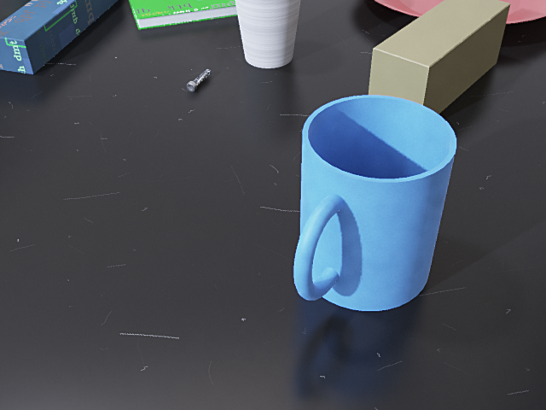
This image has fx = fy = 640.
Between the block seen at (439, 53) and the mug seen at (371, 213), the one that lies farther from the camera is the block.
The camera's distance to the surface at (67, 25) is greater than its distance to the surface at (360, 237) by 30.6 cm.
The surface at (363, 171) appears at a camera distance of 42.7 cm.
